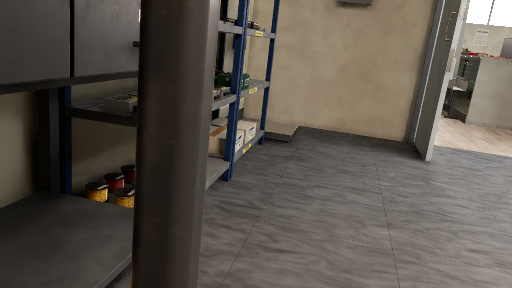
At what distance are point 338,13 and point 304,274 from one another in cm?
290.6

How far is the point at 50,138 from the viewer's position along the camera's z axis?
133.6 cm

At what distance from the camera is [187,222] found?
0.320m

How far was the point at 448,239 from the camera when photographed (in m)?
1.877

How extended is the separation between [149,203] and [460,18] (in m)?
3.202

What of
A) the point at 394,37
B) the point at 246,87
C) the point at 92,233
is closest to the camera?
the point at 92,233

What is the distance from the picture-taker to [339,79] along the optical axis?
3.881 m

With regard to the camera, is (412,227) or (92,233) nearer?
(92,233)

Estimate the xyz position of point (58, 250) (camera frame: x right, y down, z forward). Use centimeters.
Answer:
(-50.6, 27.3, 103.4)

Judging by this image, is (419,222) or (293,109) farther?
(293,109)

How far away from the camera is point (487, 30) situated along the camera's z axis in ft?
34.319

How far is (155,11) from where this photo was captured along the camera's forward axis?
0.280 metres

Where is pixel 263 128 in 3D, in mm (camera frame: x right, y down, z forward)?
(58, -120, 3128)

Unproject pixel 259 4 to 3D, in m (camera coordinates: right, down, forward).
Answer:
(0.034, -1.348, 3.895)

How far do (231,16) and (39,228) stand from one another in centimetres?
253.9

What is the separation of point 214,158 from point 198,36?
2024 mm

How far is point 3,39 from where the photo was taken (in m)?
0.520

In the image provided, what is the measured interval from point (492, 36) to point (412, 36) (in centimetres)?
849.0

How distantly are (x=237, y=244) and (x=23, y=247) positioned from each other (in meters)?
0.796

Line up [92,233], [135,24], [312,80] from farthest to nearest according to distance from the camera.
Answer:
[312,80] > [92,233] > [135,24]

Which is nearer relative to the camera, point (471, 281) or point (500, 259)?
point (471, 281)

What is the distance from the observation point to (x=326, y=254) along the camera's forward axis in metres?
1.617

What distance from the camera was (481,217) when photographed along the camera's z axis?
7.187ft
